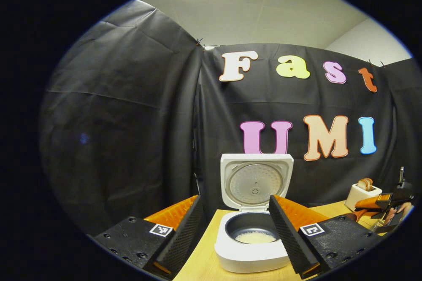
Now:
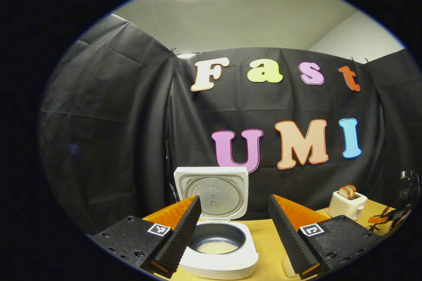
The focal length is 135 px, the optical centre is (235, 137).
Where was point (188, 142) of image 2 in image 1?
[217, 132]
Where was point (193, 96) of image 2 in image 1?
[221, 86]
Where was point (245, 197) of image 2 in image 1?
[286, 184]
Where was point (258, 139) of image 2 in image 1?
[287, 130]
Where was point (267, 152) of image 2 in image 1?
[294, 144]
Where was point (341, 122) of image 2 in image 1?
[360, 119]
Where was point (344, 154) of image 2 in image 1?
[362, 150]
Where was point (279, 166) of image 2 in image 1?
[305, 157]
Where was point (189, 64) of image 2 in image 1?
[216, 55]
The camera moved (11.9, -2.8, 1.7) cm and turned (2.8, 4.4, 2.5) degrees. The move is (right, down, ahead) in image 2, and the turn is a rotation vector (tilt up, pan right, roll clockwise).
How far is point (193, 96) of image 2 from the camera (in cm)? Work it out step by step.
Same point in image 1: (221, 86)
Lens distortion: too large to triangulate
Depth by eye ~ 87.2 cm
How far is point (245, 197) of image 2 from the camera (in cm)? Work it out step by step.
Same point in image 1: (286, 184)
Lens distortion: too large to triangulate
Depth by eye ~ 39.2 cm
